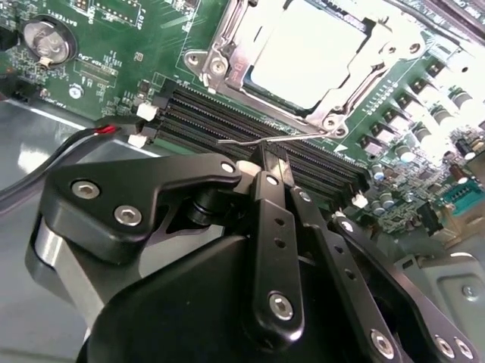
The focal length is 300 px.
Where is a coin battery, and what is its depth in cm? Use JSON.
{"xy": [46, 39], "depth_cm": 13.9}
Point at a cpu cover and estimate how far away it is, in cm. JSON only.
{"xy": [223, 33], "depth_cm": 13.5}
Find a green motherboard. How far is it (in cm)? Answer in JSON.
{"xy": [114, 68], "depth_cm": 15.4}
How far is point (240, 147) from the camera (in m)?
0.187
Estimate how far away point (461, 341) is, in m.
0.083
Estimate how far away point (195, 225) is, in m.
0.108
